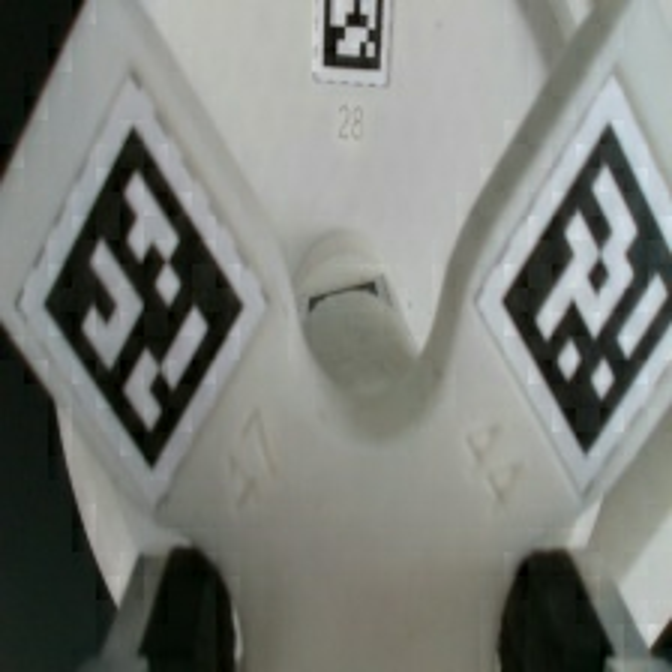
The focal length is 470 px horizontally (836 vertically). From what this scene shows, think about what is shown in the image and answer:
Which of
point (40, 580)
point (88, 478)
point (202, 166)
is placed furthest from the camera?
point (40, 580)

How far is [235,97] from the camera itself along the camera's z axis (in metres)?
0.166

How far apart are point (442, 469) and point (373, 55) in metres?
0.122

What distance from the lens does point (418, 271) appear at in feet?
0.581

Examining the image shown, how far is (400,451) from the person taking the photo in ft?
0.201

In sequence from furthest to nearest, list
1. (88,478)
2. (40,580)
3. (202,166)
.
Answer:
(40,580) → (88,478) → (202,166)

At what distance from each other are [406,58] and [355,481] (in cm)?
12.4

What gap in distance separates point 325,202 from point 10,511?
0.142m

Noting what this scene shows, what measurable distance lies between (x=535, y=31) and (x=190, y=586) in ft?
0.511

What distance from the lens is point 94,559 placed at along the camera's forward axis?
192 millimetres

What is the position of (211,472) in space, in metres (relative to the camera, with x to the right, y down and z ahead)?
(-0.017, 0.010, 0.061)

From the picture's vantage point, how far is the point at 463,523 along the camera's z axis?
63 mm

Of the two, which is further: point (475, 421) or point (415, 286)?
point (415, 286)

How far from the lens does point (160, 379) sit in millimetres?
58

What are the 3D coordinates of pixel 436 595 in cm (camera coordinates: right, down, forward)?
(1.3, 2.1, 6.5)

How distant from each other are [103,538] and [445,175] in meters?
0.144

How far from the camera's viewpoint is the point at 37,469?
18.5 centimetres

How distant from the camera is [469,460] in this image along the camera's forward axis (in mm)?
61

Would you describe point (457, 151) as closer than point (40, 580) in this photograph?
Yes

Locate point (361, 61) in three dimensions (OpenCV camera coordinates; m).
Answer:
(0.007, -0.053, 0.166)

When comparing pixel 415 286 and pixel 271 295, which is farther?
pixel 415 286

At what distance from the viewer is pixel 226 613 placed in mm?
67
